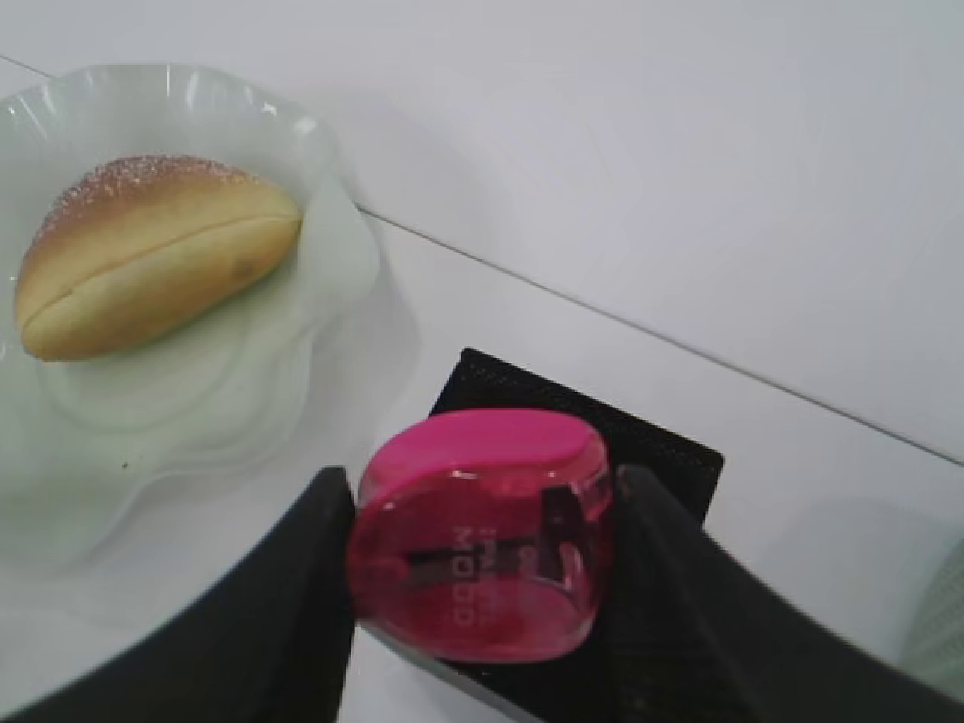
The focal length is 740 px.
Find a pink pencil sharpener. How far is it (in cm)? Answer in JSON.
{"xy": [484, 541], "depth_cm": 10.7}
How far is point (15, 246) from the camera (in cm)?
34.3
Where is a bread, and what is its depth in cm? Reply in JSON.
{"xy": [152, 249], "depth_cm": 28.7}
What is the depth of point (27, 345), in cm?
28.9
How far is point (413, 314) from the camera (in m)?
0.330
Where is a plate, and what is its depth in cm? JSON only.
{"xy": [309, 152], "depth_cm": 32.8}
